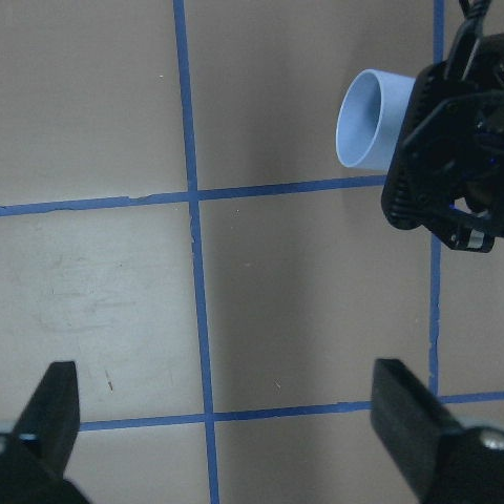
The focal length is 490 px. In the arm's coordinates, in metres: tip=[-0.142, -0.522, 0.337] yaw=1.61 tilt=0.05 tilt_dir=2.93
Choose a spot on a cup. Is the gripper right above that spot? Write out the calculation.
Cup: pixel (384, 112)
Where the gripper would land: (204, 237)
Error right in the picture ≈ 0.134 m
Error up in the picture ≈ 0.105 m
Picture right, in the arm's axes = (cos(yaw), sin(yaw)) = (cos(1.61), sin(1.61)) = (-0.039, 0.999)
Picture up, in the arm's axes = (-sin(yaw), cos(yaw)) = (-0.999, -0.039)
Move = error right * picture right + error up * picture up = 0.134 * (-0.039, 0.999) + 0.105 * (-0.999, -0.039) = (-0.110, 0.130) m
Goal = tip + move = (-0.142, -0.522) + (-0.110, 0.130) = (-0.252, -0.392) m
Length of the move = sqrt((-0.110)^2 + 0.130^2) = 0.170 m
Lined up (within 0.02 m)? 0.170 >= 0.02, so no
